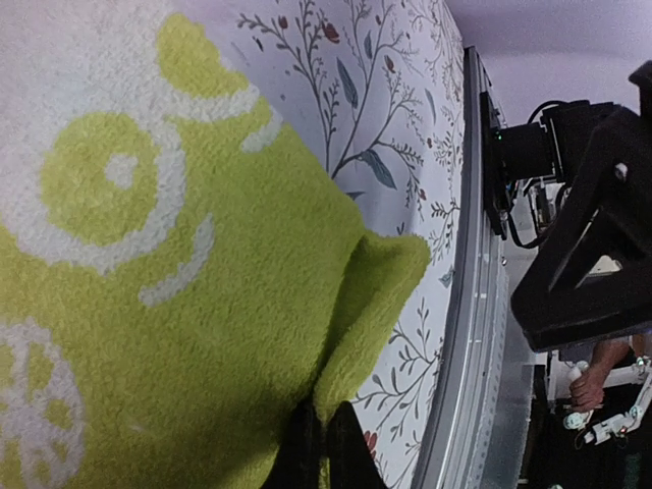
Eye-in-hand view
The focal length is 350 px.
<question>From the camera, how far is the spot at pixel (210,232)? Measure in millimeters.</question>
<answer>Around 74 millimetres.</answer>
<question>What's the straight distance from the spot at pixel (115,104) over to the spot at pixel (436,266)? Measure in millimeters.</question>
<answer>Around 177 millimetres.</answer>
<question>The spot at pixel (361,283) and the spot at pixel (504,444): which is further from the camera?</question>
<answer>The spot at pixel (504,444).</answer>
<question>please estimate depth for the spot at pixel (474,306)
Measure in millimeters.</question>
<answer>Around 247 millimetres.</answer>
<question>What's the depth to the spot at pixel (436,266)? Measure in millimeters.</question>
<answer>Around 193 millimetres.</answer>
